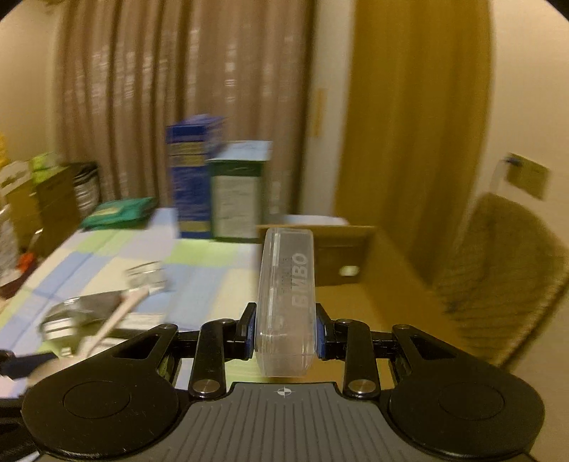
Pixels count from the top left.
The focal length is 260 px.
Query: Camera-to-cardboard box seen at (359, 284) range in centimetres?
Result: 49.2 centimetres
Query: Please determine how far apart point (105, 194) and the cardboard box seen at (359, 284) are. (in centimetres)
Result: 162.6 centimetres
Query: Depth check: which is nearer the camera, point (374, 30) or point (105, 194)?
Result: point (374, 30)
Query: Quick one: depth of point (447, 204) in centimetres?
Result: 73.0 centimetres
